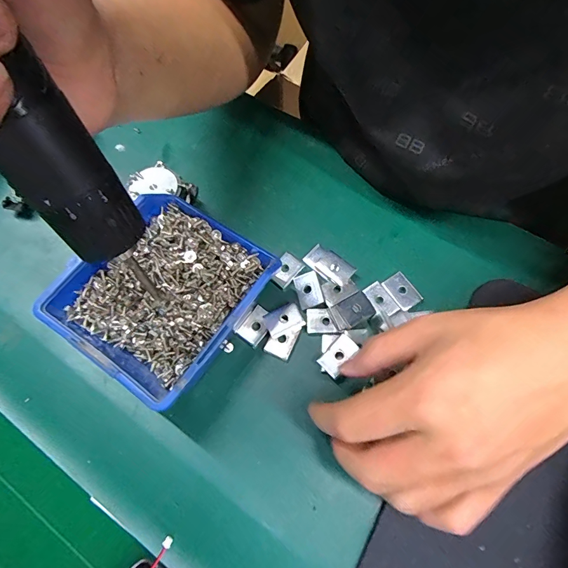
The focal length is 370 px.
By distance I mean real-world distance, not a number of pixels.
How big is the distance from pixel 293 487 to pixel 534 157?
254mm

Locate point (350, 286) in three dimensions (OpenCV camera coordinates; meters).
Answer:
(0.052, 0.002, 0.286)

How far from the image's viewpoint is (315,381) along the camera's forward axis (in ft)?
0.877

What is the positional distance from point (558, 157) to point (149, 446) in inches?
12.37

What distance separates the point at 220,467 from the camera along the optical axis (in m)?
0.245

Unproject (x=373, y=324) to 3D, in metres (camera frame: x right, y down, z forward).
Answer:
(0.067, 0.031, 0.273)

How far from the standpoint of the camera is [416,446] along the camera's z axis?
0.165 metres

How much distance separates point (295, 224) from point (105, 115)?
0.181 metres

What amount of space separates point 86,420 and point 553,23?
0.344 m

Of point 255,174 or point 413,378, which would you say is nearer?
point 413,378

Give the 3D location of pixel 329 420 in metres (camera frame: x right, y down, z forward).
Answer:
(0.023, 0.069, 0.186)

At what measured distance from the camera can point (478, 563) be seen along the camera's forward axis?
217 millimetres

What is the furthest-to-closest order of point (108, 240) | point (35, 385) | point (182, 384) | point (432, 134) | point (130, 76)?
1. point (35, 385)
2. point (432, 134)
3. point (182, 384)
4. point (130, 76)
5. point (108, 240)

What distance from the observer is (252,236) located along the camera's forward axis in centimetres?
31.6

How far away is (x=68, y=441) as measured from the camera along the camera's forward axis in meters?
0.249

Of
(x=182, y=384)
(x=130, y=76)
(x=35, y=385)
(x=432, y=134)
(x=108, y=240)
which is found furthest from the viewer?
(x=35, y=385)

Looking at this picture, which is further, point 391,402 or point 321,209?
point 321,209

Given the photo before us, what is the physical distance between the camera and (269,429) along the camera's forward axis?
0.256 m

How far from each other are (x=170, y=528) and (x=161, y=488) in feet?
0.079

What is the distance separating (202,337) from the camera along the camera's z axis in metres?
0.237

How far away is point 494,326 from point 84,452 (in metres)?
0.264

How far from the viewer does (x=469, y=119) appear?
0.696 feet

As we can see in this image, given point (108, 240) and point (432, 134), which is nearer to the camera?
point (108, 240)
